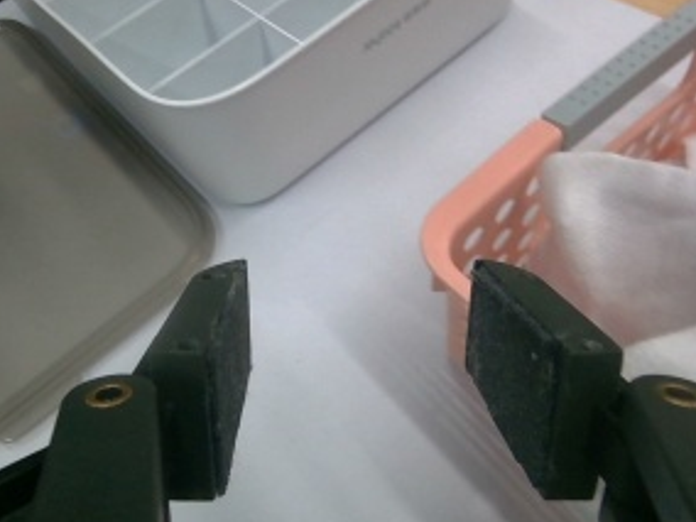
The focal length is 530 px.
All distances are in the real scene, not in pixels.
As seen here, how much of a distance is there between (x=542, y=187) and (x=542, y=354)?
0.102 m

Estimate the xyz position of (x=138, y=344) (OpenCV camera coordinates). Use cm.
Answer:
(-9.8, 3.9, 24.3)

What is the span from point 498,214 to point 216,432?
130 mm

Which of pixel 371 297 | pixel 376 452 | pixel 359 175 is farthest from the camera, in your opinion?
pixel 359 175

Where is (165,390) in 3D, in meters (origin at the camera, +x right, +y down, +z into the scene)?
(-0.025, 0.017, 0.070)

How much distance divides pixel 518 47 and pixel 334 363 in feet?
0.708

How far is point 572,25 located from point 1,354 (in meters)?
0.359

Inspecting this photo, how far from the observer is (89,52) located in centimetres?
24.2

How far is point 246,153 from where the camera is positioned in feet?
0.790

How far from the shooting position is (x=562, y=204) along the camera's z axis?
0.160 m

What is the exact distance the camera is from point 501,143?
0.925 ft

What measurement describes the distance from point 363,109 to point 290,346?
0.129 m

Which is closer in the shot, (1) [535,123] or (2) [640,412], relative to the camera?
(2) [640,412]

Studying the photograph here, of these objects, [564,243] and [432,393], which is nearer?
[564,243]

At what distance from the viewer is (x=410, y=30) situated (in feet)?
0.864

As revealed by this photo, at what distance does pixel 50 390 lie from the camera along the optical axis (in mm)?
236

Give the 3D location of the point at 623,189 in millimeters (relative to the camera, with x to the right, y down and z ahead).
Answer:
(76, -20, 152)

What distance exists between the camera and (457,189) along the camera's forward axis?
0.550 feet

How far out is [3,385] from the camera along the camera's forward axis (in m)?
0.240

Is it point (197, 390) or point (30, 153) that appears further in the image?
point (30, 153)

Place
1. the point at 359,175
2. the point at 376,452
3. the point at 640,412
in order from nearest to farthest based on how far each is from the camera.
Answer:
the point at 640,412
the point at 376,452
the point at 359,175

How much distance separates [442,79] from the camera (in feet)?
1.016

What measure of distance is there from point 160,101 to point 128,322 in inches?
4.16
